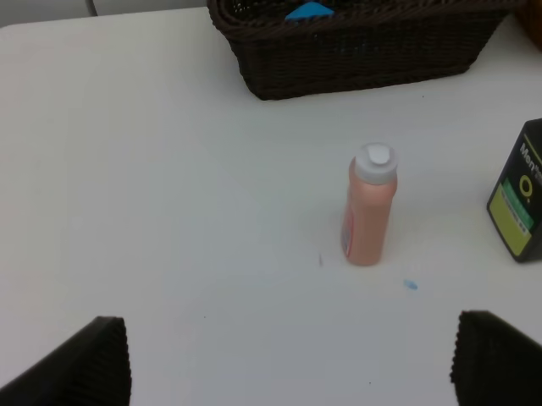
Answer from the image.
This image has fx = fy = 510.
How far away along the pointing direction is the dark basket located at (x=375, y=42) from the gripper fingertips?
43.2 centimetres
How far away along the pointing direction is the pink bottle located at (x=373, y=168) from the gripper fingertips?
22.1 centimetres
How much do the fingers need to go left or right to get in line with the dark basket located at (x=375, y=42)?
right 9.8 centimetres
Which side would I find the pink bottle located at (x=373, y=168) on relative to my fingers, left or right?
right
